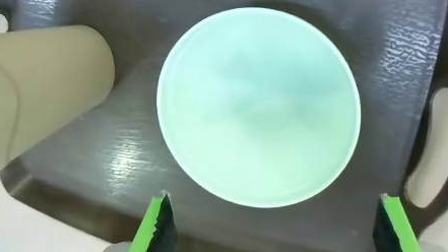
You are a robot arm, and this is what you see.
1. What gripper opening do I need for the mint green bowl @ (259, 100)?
Something like 4.4 in.
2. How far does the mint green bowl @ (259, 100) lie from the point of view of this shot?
I'd say 9.2 in.
